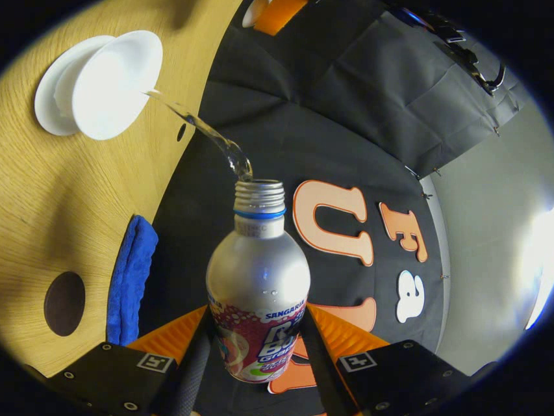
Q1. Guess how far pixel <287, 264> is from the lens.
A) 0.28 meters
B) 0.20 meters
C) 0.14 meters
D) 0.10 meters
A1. D

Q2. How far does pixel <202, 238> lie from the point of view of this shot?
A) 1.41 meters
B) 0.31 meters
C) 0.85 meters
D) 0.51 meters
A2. D

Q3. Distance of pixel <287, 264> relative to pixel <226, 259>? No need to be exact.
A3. 0.03 meters.

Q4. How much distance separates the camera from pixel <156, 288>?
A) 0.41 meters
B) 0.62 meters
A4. A

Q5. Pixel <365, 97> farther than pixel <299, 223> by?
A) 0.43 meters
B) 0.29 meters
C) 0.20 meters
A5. C

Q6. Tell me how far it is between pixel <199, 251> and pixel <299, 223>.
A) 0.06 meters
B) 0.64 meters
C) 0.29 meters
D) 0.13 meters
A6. C

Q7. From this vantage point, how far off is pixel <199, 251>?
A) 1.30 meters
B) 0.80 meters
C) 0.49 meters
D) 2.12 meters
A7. C

